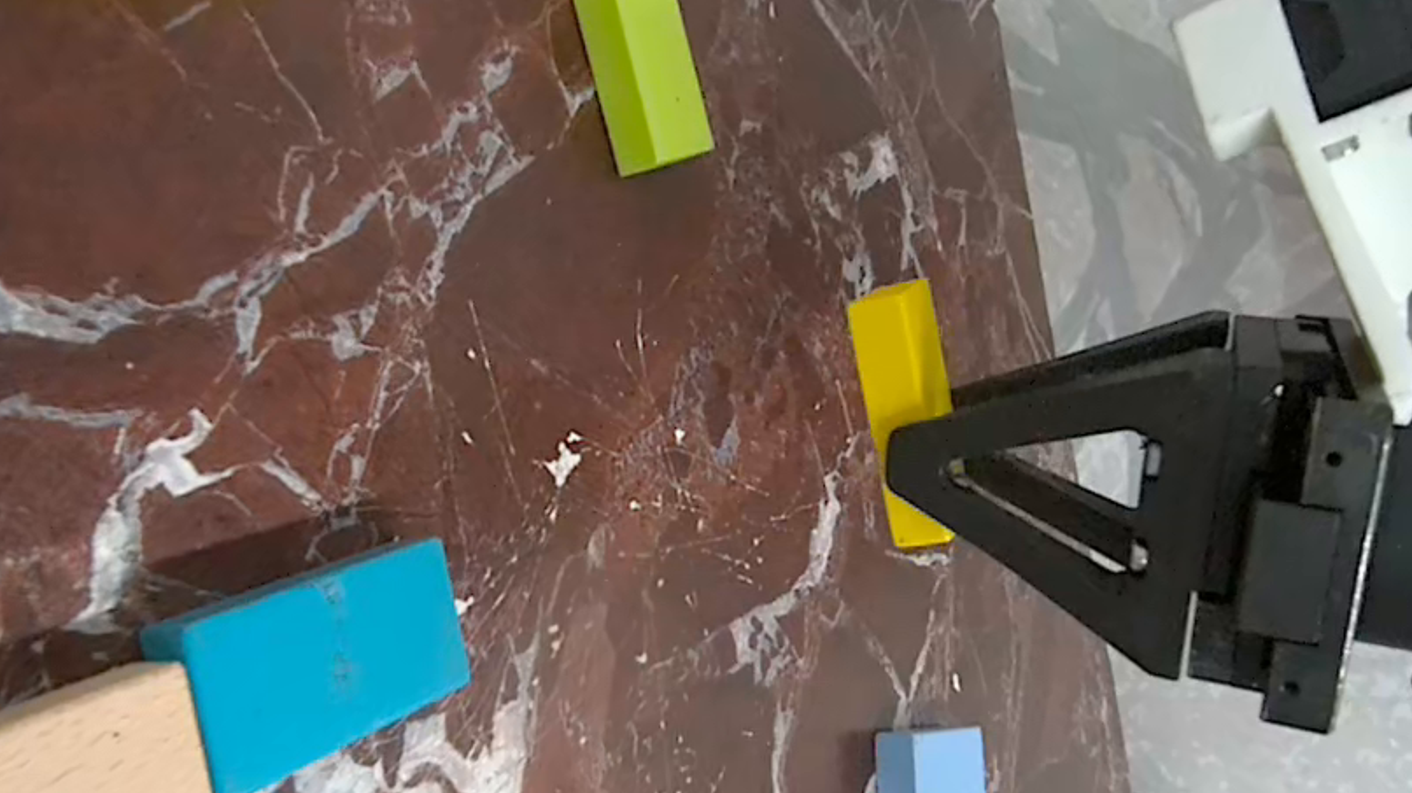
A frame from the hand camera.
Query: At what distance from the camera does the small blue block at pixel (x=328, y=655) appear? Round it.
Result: 0.21 metres
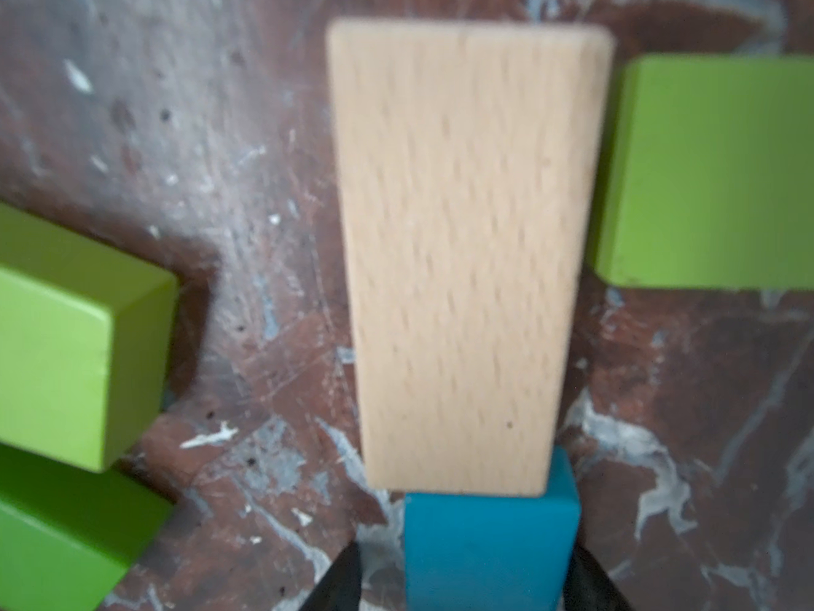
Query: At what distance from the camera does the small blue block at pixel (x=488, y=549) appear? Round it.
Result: 0.07 metres
